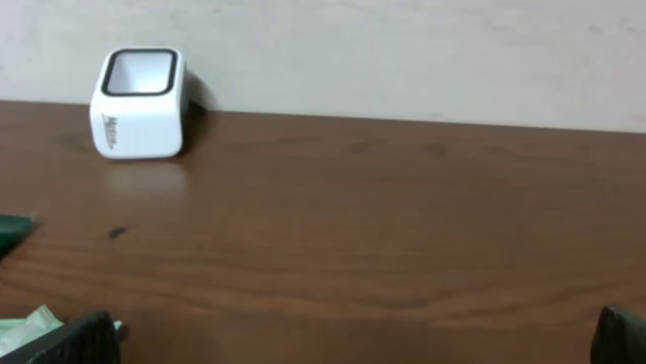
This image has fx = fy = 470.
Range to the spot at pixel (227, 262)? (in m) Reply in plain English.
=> Roughly 0.372 m from the viewpoint.
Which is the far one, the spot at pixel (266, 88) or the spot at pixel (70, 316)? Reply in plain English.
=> The spot at pixel (266, 88) is the farther one.
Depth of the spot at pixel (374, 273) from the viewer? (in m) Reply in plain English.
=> Around 0.363 m.
